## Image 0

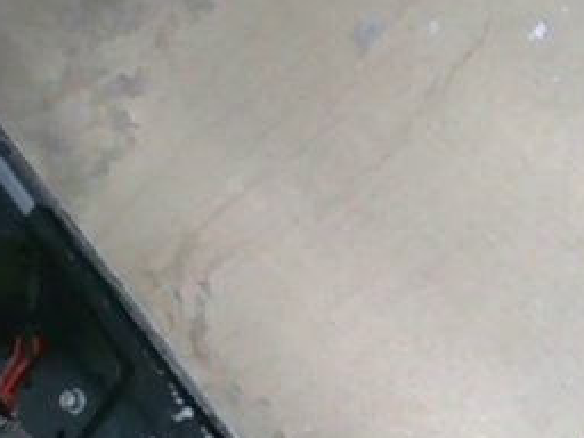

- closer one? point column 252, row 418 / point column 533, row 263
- Point column 533, row 263
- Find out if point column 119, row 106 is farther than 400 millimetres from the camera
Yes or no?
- Yes
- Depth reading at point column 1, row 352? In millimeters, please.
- Roughly 532 millimetres
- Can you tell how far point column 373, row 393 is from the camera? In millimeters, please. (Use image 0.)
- Roughly 422 millimetres
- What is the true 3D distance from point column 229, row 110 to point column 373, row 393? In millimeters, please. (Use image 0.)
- Roughly 166 millimetres
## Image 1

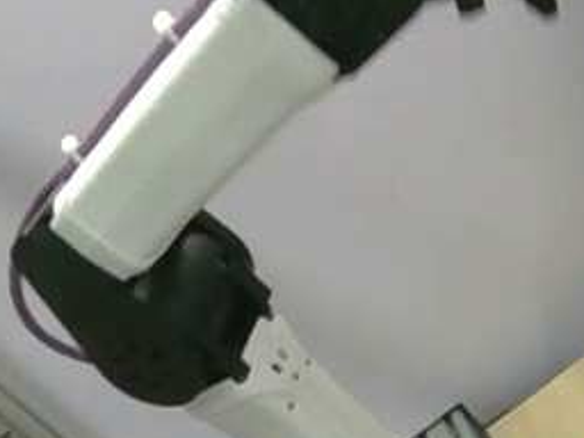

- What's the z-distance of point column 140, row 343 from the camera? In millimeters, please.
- Roughly 503 millimetres
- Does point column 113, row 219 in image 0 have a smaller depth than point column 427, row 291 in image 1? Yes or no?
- Yes
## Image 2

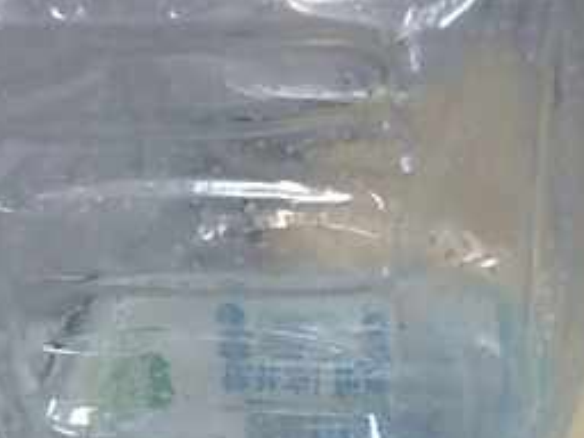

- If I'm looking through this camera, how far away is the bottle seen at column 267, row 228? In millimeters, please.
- Roughly 78 millimetres
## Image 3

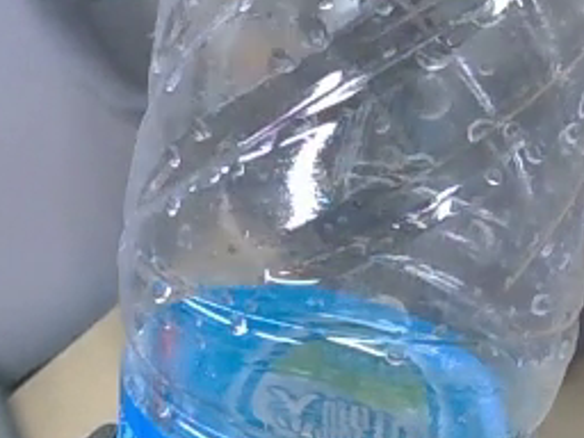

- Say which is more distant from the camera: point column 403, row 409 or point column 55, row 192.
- Point column 55, row 192
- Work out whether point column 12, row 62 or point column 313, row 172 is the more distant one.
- Point column 12, row 62
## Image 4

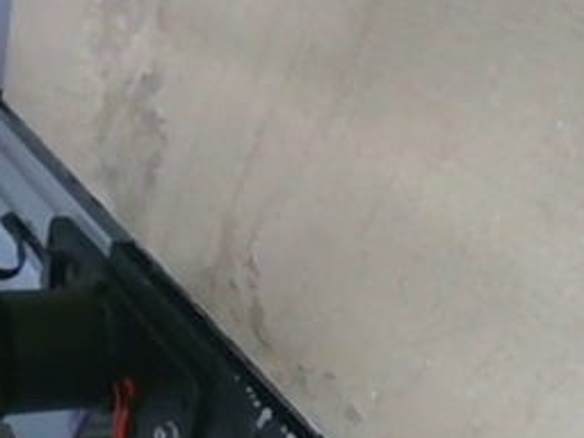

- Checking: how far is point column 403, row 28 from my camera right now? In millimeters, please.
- Roughly 332 millimetres
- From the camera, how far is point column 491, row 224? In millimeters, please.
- Roughly 296 millimetres
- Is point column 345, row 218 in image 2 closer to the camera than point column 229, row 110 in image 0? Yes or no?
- Yes
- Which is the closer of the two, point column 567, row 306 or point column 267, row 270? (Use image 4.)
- Point column 567, row 306
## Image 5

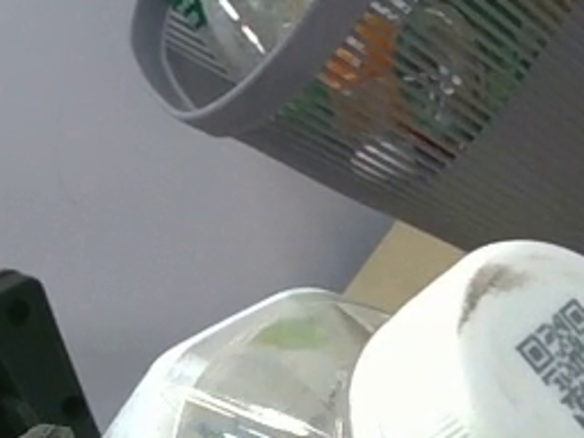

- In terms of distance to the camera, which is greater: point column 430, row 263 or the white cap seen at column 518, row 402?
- Point column 430, row 263
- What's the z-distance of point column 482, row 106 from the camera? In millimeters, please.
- Roughly 419 millimetres
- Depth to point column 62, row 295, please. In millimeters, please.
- Roughly 813 millimetres
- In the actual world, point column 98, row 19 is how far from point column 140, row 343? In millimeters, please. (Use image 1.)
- Roughly 352 millimetres
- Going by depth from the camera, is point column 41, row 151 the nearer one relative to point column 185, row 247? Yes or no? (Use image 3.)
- No
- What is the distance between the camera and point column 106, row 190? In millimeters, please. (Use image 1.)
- Roughly 459 millimetres
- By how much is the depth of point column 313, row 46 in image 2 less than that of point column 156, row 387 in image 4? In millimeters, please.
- 386 millimetres
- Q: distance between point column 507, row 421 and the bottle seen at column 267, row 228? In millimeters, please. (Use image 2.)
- Roughly 25 millimetres
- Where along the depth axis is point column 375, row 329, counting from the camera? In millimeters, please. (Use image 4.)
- Roughly 343 millimetres
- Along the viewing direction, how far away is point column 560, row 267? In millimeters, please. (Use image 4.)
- Roughly 273 millimetres
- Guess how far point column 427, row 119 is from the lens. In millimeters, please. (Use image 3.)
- Roughly 96 millimetres
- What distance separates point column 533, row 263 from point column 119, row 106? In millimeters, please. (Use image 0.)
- Roughly 262 millimetres
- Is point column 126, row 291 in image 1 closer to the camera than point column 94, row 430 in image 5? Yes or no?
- No
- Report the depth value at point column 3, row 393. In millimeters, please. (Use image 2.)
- Roughly 83 millimetres
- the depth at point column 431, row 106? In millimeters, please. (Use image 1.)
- Roughly 838 millimetres
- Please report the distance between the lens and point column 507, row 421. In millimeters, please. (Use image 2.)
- Roughly 80 millimetres
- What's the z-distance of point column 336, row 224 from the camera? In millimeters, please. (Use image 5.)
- Roughly 844 millimetres
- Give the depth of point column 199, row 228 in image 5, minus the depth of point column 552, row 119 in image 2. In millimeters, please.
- 742 millimetres
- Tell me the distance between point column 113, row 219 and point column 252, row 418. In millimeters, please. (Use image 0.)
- Roughly 146 millimetres
